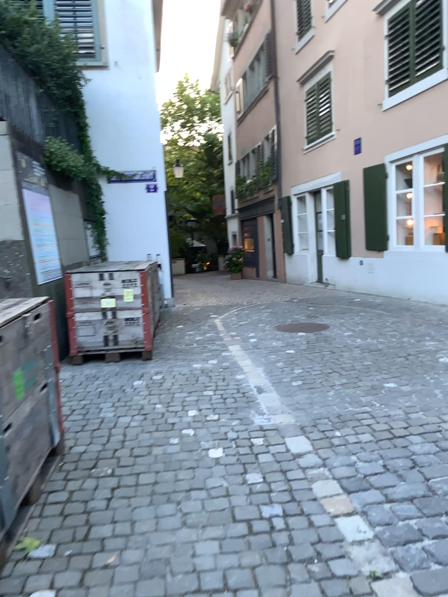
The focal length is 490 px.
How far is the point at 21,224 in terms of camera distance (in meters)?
4.62

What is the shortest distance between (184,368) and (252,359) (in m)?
0.72

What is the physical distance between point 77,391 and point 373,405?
2.37m

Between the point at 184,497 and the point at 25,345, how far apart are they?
108cm

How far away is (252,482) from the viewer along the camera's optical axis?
2.53 metres

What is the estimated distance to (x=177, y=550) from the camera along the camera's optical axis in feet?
6.67

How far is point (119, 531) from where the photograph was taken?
218 cm

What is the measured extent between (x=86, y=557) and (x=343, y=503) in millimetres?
1157

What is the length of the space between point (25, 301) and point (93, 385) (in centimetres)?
189

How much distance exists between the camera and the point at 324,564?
1912mm

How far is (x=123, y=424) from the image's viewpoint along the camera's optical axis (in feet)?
11.1

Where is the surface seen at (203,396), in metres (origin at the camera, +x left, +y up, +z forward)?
(0.16, -0.82, 3.89)

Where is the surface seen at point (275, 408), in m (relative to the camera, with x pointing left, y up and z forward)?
(-0.38, -0.84, 3.59)

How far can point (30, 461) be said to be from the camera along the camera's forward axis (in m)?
2.45

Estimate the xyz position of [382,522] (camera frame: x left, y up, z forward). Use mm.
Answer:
(-690, -997, 2137)

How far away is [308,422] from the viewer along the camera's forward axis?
10.8 ft

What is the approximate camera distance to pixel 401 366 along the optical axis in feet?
14.1

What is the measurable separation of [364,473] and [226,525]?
0.81 metres
